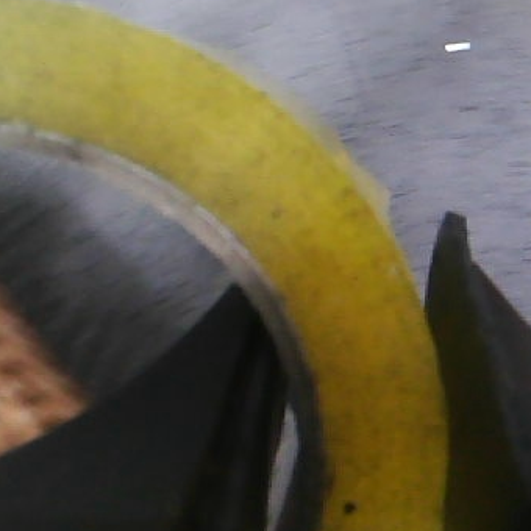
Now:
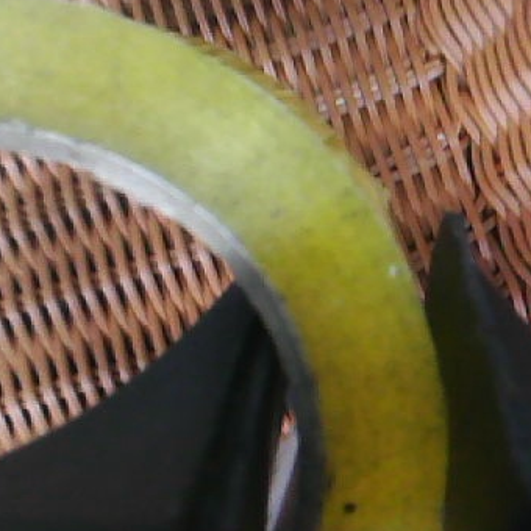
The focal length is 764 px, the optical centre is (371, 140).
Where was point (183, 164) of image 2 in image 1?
moved
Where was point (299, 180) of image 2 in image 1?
moved
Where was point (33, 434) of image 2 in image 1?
out of view
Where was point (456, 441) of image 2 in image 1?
on the gripper
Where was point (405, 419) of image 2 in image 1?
moved
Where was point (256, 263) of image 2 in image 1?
moved
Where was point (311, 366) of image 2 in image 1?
moved
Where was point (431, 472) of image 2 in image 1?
moved
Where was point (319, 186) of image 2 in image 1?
moved
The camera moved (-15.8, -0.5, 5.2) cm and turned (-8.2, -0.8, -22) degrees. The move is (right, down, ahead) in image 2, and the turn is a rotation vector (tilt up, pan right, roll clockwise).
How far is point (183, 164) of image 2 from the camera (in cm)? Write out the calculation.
In image 1: it moved, so can't triangulate
Depth by eye ~ 8.5 cm
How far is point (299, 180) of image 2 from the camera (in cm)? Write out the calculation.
In image 1: it moved, so can't triangulate
Depth by eye ~ 8.9 cm
